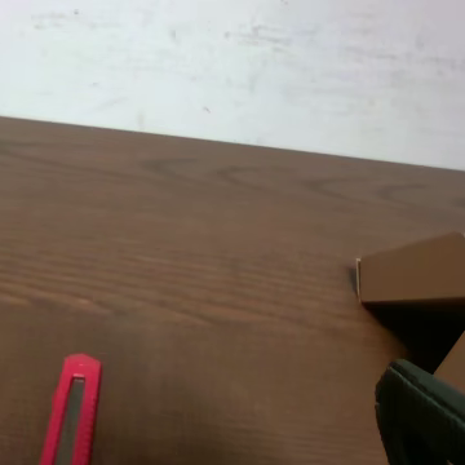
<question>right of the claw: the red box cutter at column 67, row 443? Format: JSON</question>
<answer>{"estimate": false}</answer>
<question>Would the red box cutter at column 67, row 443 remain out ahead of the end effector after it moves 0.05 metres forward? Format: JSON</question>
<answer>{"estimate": true}</answer>
